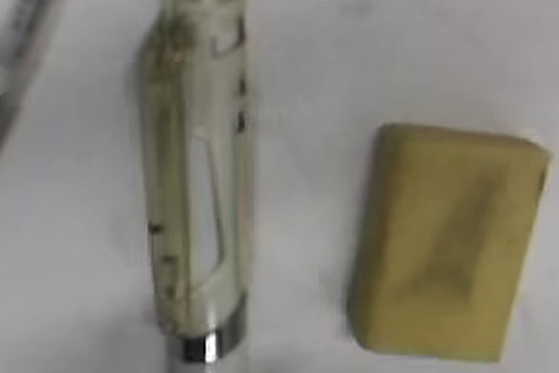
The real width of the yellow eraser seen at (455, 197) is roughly 2cm.
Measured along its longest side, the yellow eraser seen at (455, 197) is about 3cm.
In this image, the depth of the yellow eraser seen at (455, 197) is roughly 13cm.
